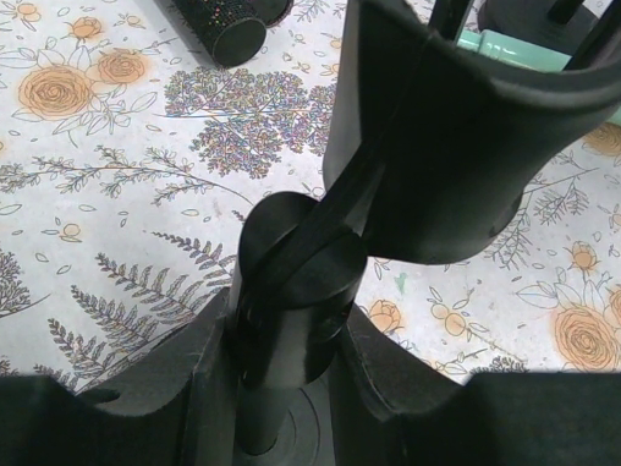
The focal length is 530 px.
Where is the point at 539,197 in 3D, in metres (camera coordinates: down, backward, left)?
(-0.023, -0.337, -0.145)

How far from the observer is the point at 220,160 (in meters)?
0.295

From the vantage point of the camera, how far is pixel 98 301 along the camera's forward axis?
239mm

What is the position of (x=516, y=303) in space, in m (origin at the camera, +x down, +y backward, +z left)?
(0.039, -0.292, -0.113)

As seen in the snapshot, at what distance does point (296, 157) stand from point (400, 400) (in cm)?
24.7

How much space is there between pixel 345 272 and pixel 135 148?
0.736 ft

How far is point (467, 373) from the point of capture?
0.264 m

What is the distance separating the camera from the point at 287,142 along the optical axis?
31.2 centimetres

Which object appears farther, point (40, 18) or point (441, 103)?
point (40, 18)

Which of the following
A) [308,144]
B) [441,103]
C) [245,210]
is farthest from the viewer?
[308,144]

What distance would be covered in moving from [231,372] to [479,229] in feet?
0.193

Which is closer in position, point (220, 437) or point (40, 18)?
point (220, 437)

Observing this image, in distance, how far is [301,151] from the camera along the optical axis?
31.1 cm

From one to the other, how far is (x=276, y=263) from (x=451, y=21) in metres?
0.053

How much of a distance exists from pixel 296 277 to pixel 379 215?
0.018m

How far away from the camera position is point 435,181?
2.98 inches

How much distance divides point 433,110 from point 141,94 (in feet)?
0.894

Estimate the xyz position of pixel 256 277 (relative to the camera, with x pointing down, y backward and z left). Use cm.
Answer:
(0.8, -9.2, 1.0)

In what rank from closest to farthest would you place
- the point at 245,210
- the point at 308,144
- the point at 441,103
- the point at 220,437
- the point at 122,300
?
1. the point at 441,103
2. the point at 220,437
3. the point at 122,300
4. the point at 245,210
5. the point at 308,144

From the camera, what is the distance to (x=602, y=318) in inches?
11.80

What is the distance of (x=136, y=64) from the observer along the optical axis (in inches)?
12.44

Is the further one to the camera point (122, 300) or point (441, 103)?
point (122, 300)

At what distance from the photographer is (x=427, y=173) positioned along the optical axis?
7.5 centimetres
